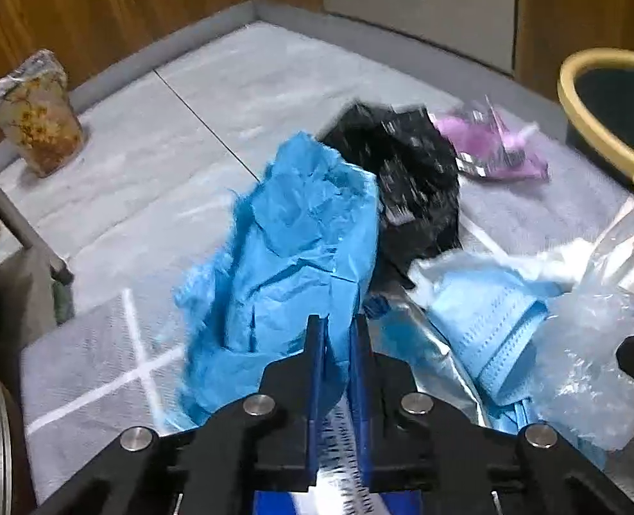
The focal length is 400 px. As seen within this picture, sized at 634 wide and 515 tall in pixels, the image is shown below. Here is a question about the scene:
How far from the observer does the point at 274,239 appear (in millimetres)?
203

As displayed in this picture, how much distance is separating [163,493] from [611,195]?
33.0cm

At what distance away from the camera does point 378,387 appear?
0.088m

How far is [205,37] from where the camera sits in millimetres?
1232

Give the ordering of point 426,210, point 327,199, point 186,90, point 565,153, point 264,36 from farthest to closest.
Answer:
point 264,36 → point 186,90 → point 565,153 → point 426,210 → point 327,199

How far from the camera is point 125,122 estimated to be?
39.15 inches

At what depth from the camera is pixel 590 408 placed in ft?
0.373

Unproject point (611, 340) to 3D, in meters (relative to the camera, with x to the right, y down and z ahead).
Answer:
(0.106, 0.032, 0.112)

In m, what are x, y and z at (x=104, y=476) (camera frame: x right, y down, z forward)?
(-0.040, 0.042, 0.058)

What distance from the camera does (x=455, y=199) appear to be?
24.2cm

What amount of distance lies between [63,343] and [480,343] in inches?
11.77

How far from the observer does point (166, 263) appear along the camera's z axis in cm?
62.3

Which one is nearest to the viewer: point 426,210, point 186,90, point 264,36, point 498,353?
point 498,353

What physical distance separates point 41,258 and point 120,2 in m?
0.945

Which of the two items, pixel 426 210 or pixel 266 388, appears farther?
pixel 426 210

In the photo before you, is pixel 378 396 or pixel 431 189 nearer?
pixel 378 396

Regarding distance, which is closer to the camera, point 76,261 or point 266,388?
point 266,388

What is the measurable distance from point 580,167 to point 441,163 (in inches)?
5.62

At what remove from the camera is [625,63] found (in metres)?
0.315

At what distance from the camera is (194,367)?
7.15 inches

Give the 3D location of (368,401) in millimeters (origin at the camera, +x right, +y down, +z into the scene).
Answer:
(11, 32, 84)

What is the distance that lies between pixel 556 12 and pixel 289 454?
2.098ft

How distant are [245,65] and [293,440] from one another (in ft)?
3.801
